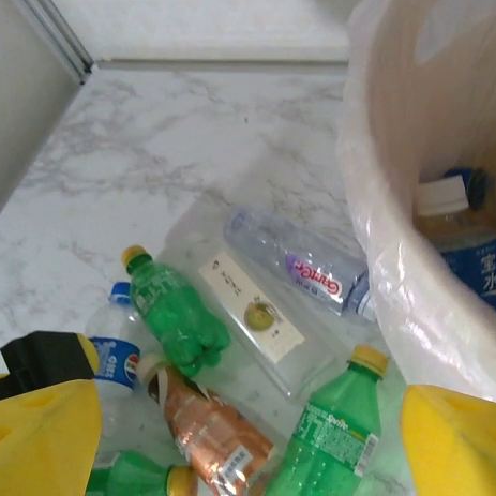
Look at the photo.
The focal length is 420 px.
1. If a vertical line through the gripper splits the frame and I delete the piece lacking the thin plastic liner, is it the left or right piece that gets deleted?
Left
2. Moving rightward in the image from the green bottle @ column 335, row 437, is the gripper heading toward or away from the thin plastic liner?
Toward
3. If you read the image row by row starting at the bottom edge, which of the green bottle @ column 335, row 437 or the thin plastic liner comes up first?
The green bottle
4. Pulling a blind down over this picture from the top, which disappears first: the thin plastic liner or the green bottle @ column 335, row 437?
The thin plastic liner
